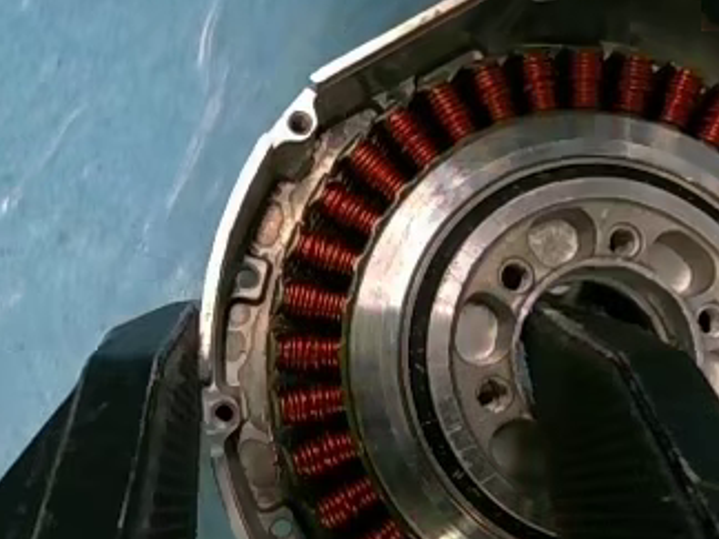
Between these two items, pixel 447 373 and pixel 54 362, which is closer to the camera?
pixel 447 373

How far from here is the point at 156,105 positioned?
0.147 metres

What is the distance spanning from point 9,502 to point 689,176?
0.282 feet

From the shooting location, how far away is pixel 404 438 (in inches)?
4.19

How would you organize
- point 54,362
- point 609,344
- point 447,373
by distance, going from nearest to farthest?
point 609,344 → point 447,373 → point 54,362

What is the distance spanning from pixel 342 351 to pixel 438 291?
0.014 m

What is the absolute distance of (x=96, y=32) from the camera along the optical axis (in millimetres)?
150

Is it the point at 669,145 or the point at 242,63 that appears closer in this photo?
the point at 669,145

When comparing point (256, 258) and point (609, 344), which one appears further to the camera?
point (256, 258)

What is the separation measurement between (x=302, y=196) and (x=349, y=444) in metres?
0.032

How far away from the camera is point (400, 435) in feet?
0.349

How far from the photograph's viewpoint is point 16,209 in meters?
0.142

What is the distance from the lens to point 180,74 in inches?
5.86

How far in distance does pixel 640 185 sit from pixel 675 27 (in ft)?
0.078

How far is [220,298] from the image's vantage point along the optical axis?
109 millimetres

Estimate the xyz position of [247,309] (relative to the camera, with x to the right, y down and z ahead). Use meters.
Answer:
(-0.014, 0.005, 0.112)

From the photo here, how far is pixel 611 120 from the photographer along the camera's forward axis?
11.3cm

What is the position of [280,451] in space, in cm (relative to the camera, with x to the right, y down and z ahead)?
(-1.0, 2.2, 10.9)

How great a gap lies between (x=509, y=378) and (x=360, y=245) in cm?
2.4

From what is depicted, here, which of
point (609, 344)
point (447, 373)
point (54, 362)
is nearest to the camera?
point (609, 344)

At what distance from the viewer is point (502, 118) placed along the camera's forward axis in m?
0.113

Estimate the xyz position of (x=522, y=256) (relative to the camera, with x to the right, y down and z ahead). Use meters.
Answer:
(0.020, -0.002, 0.110)
